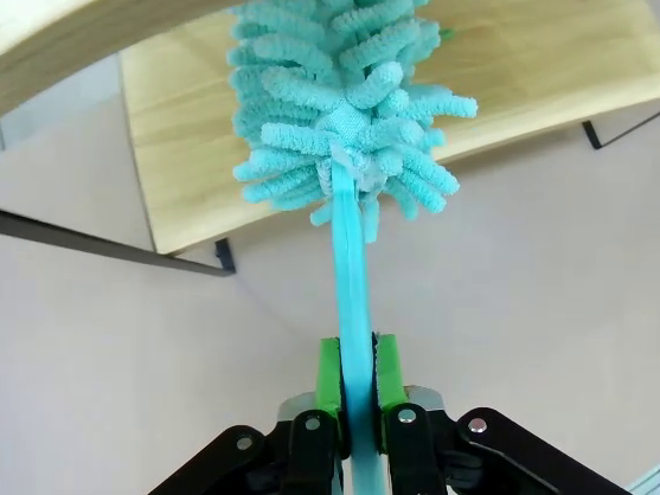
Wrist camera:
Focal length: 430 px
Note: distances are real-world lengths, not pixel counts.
**How far is the spot at (46, 353) to the spot at (324, 72)? Reply in plain English.**
I get 17 in.

**How far is the spot at (140, 381) to the spot at (62, 308)? Reply in plain English.**
I get 4 in.

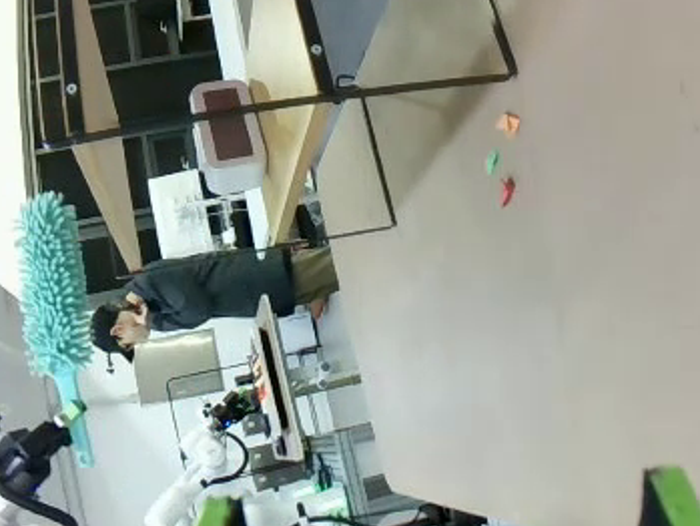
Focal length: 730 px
**How far is the spot at (540, 460) to the spot at (131, 436)? Reply in plain English.**
I get 204 in.

**How far is the spot at (624, 245) to the spot at (410, 336)? Reply in plain English.**
I get 21 in.

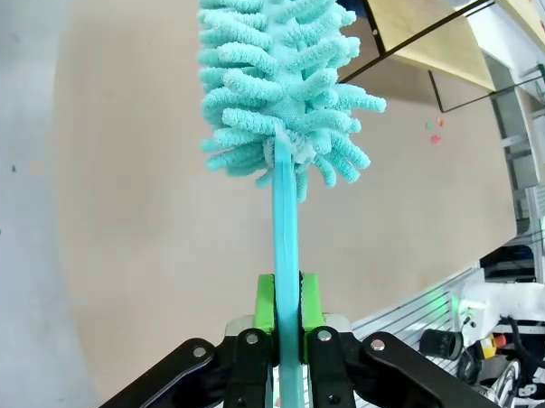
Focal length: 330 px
**How far is the spot at (307, 265) to the spot at (413, 146)? Reply in plain English.**
I get 14 in.

**How far is the spot at (257, 60) to the spot at (439, 97)? Reply in plain English.**
I get 31 in.

